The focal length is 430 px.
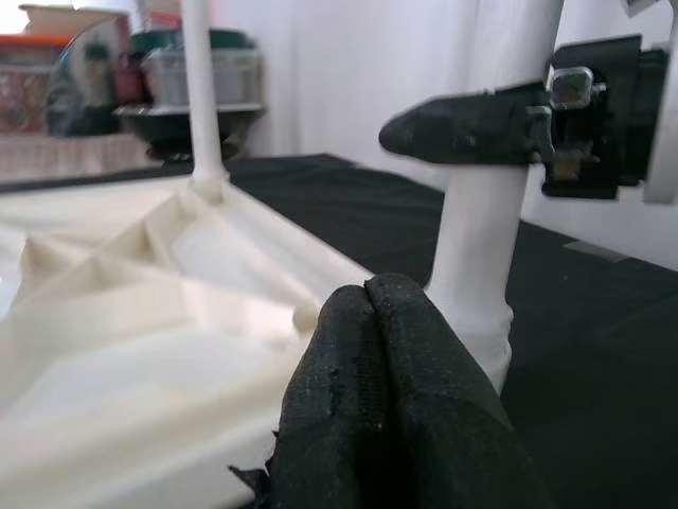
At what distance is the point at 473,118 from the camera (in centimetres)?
16.0

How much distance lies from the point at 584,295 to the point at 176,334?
12.55 inches

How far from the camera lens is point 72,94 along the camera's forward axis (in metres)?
1.079

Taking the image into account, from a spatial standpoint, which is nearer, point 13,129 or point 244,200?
point 244,200

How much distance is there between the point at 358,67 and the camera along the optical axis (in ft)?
2.615

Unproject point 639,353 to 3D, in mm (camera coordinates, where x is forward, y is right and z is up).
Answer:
(281, 195, -64)

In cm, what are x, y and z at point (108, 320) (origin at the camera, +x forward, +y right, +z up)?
(26.9, -14.9, -4.0)

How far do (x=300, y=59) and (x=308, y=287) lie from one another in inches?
30.65

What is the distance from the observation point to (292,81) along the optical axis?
954 millimetres

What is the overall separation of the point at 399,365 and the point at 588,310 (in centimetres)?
32.5

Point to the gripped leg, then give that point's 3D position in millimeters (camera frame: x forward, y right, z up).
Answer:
(477, 266), at (191, 59, -5)

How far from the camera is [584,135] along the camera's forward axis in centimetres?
14.7

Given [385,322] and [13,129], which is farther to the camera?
[13,129]

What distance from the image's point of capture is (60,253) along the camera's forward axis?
0.341 metres

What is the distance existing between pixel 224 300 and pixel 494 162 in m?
0.182

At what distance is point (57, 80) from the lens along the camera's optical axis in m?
1.055

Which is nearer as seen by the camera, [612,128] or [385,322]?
[385,322]

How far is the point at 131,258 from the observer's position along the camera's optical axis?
0.355 metres
